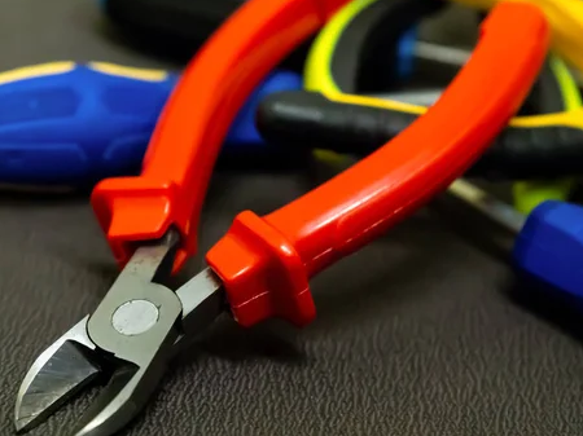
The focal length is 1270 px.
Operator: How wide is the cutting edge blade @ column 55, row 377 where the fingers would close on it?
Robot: ~0.9 cm
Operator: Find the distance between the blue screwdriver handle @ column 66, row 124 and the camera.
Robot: ~25.9 cm
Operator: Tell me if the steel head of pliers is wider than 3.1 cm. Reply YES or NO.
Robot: NO
